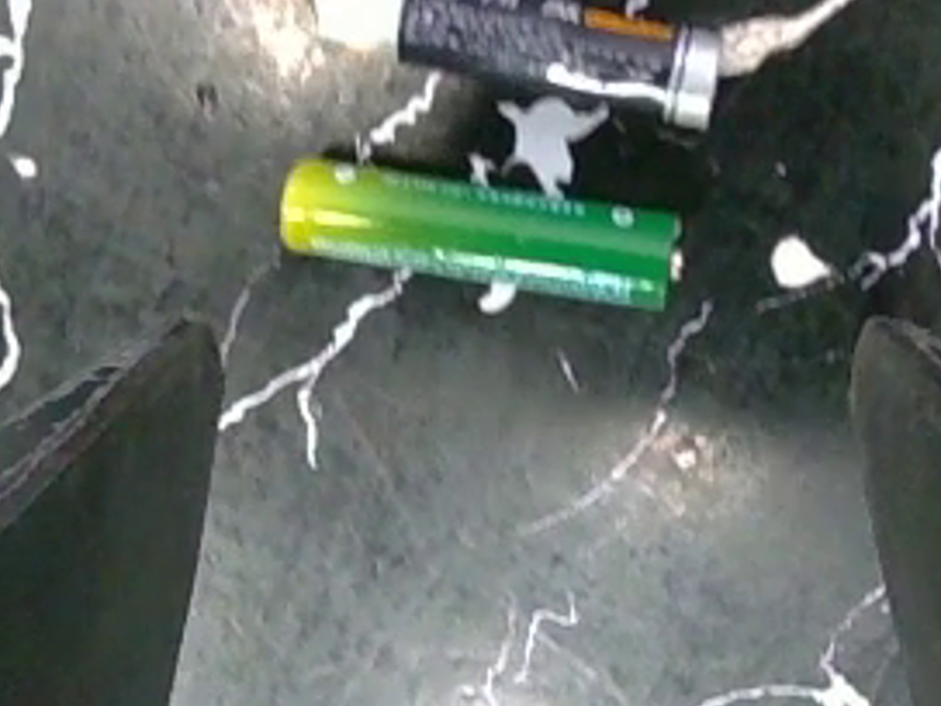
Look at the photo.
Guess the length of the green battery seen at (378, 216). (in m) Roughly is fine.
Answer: 0.04
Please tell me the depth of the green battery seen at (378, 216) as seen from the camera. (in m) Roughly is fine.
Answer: 0.15
